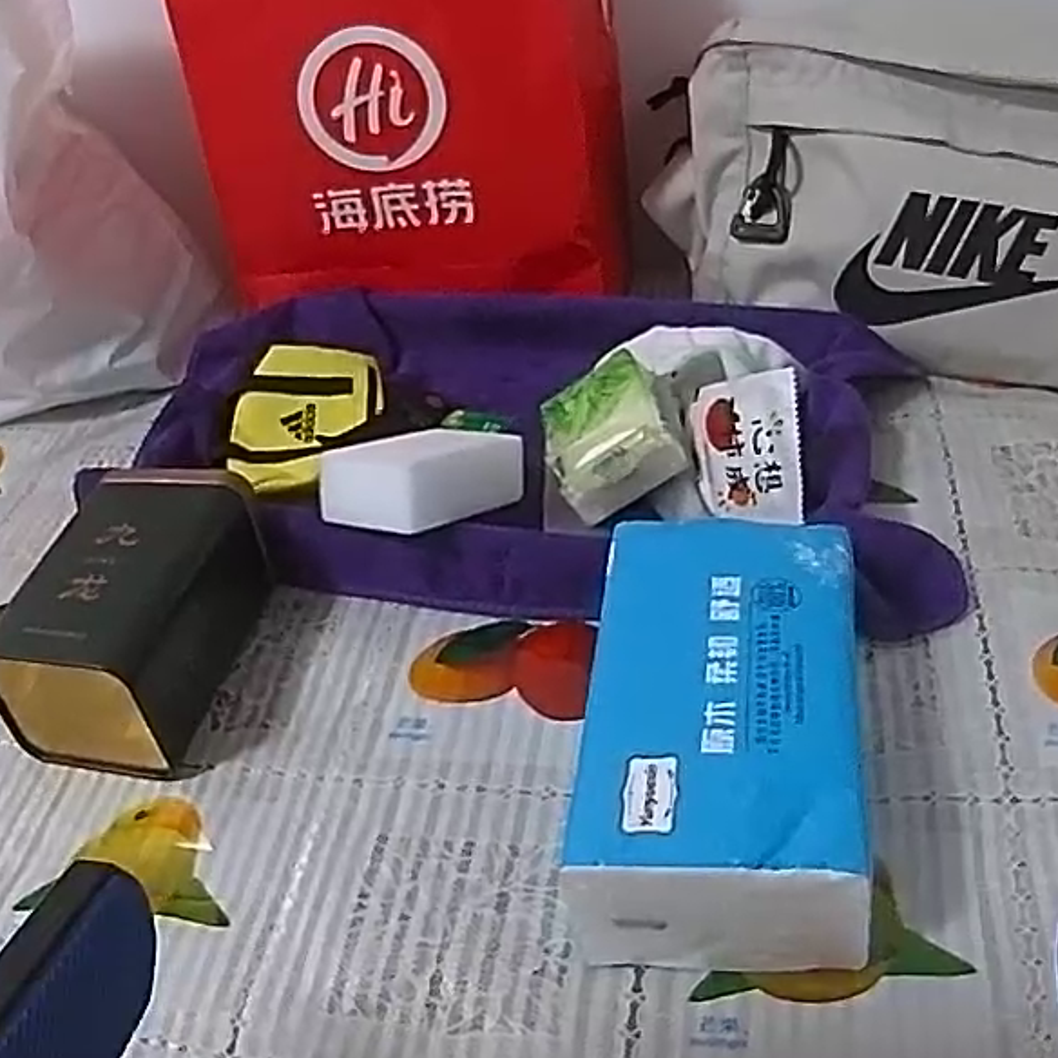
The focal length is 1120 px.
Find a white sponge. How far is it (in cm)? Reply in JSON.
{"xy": [424, 480], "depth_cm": 43.5}
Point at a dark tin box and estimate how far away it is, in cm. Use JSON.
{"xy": [125, 625], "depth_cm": 38.5}
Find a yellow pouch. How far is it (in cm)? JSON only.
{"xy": [298, 408], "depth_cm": 54.5}
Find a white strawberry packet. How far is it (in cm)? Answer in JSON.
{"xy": [741, 453], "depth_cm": 46.6}
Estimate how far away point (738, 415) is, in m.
0.467
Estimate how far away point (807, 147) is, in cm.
55.6
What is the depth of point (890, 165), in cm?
53.8
